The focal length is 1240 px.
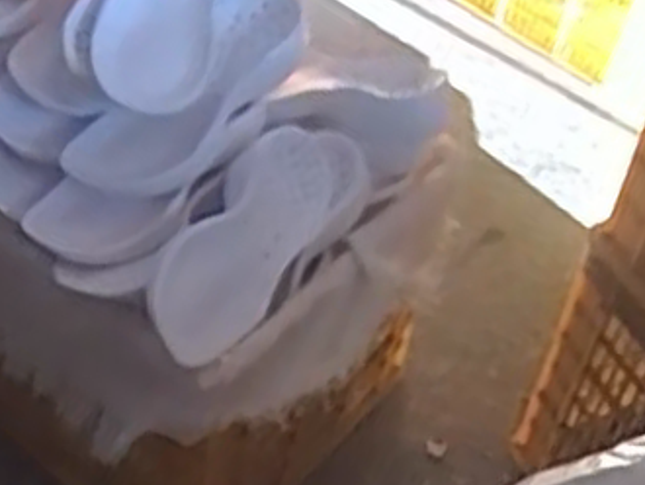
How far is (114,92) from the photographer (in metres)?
1.179

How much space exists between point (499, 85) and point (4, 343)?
114.6 centimetres

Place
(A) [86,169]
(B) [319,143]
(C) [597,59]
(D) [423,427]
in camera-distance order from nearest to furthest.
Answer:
1. (A) [86,169]
2. (B) [319,143]
3. (D) [423,427]
4. (C) [597,59]

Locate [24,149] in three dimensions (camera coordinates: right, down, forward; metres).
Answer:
(-0.305, -0.095, 1.256)

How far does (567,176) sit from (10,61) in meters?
1.055

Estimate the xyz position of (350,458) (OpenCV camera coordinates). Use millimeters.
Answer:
(37, 288, 1657)

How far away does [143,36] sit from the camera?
1.214 m

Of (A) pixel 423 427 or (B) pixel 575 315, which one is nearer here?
(B) pixel 575 315

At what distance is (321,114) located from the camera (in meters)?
1.358

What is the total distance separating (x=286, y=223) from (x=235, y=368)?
0.536ft

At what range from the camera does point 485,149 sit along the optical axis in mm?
2109

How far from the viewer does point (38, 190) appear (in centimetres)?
123.8

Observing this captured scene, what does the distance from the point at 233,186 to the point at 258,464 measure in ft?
1.285

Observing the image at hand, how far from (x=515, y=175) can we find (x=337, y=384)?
2.986 feet

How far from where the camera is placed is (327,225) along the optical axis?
1280 mm

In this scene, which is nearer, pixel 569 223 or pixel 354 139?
pixel 354 139

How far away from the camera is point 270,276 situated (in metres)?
1.240

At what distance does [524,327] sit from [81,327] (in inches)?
31.15

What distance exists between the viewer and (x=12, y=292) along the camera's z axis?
50.05 inches

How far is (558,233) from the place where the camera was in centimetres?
198.4

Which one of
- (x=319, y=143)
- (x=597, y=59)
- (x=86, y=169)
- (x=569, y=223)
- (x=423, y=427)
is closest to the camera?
(x=86, y=169)

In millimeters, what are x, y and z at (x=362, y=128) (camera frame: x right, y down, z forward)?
(44, -126, 1375)

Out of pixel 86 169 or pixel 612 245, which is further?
pixel 612 245
